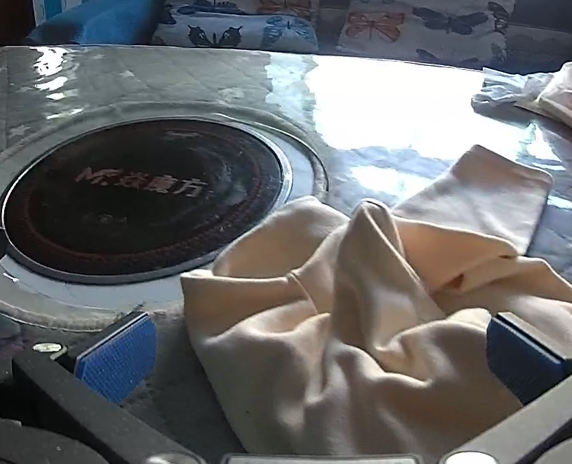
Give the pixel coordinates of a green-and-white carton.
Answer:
I can't answer that: there isn't a green-and-white carton in the photo.
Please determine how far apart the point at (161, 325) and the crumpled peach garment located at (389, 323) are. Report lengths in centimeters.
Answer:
12.5 centimetres
